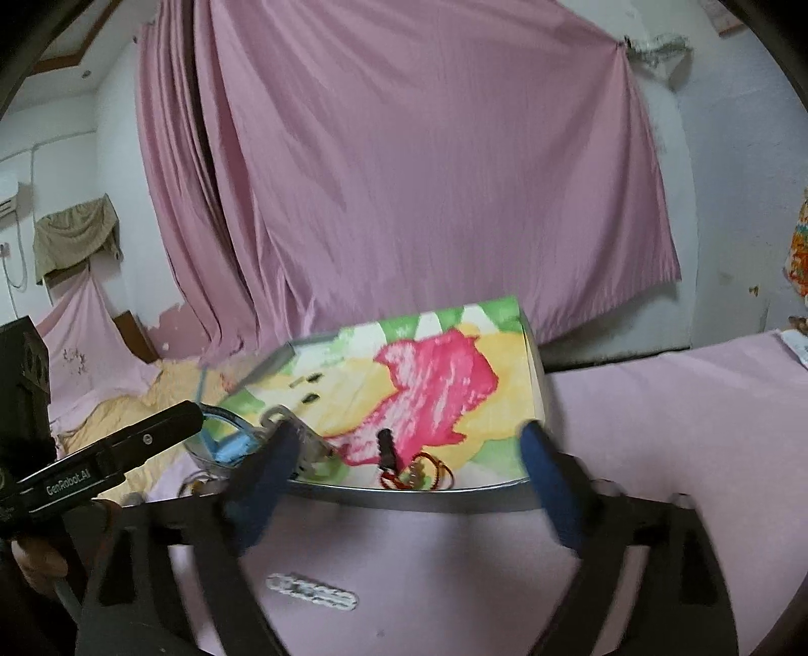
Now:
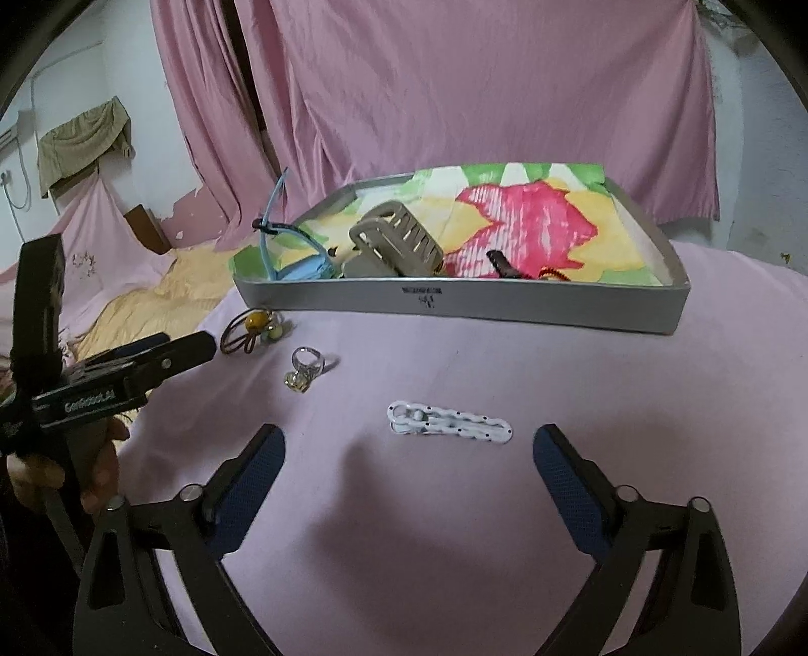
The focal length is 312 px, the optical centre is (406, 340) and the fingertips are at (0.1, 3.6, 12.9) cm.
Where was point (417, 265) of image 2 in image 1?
[312, 452]
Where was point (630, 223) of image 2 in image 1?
[533, 368]
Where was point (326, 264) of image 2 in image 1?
[251, 441]
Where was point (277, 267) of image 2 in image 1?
[216, 437]
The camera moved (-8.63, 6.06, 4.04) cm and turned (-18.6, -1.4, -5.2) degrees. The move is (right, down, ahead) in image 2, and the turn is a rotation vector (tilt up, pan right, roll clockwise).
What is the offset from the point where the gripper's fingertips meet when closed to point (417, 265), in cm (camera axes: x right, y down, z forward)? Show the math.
Match in image 1: (312, 452)
Lens distortion: too large to triangulate
Depth ≈ 19.6 cm
Right of the camera = (x − centre x) × depth / focal length = (417 − 406) × 19.6 / 312 = 0.7 cm
Down from the camera = (y − centre y) × depth / focal length = (265 − 340) × 19.6 / 312 = -4.7 cm
Offset = (right, down, depth) − fingertips = (0.7, -4.7, 19.6) − (0.1, 3.6, 12.9) = (0.6, -8.3, 6.7) cm
Between the fingers? no
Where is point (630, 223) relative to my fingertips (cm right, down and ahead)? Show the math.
Match in image 1: (533, 368)
Lens distortion: too large to triangulate
Depth ≈ 21.9 cm
Right of the camera ≈ 20.8 cm
Down from the camera ≈ -10.8 cm
Offset = (right, down, depth) − fingertips = (20.8, -10.8, 21.9) − (0.1, 3.6, 12.9) = (20.7, -14.4, 9.0) cm
Between the fingers? no
